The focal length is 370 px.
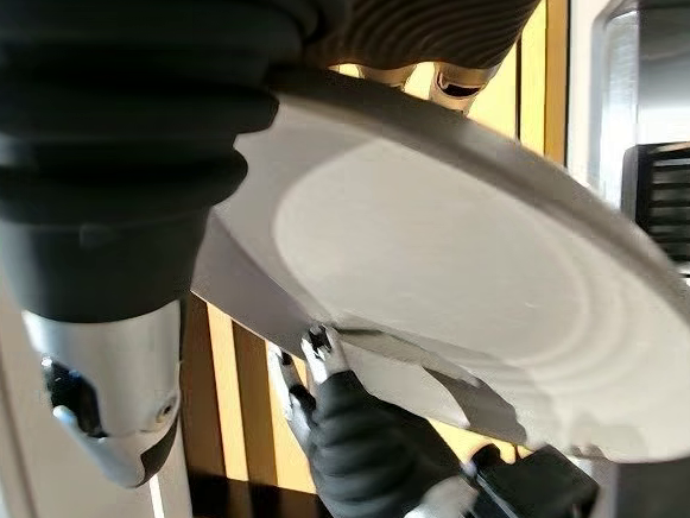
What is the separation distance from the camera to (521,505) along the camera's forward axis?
151mm

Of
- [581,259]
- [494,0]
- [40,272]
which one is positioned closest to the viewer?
[40,272]

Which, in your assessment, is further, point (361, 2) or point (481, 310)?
point (481, 310)

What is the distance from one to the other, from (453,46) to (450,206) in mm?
45

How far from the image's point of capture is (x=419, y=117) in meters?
0.066

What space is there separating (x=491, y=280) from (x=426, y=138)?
85 millimetres

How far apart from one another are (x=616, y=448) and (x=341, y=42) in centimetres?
19.9

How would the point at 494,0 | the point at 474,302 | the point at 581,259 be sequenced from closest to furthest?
the point at 494,0 < the point at 581,259 < the point at 474,302

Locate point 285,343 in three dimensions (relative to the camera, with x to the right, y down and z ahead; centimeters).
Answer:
(-4.1, 5.8, 25.3)

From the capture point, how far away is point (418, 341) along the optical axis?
215 mm

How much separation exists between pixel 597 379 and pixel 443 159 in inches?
5.27

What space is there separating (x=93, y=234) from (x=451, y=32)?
0.248 ft

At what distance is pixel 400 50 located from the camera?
0.080m

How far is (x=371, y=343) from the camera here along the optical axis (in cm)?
23.7

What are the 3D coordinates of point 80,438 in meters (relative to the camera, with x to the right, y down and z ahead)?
(-0.056, 0.038, 0.075)

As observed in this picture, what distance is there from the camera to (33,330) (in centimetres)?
6.1

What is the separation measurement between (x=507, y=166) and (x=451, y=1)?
3.3 centimetres

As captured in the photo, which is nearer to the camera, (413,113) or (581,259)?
(413,113)

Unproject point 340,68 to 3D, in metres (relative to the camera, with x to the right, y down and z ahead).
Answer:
(-0.002, -0.084, 0.169)

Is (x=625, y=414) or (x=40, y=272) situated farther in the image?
(x=625, y=414)

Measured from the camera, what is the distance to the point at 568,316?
0.131m

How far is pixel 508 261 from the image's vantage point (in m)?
0.119

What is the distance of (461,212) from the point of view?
115mm
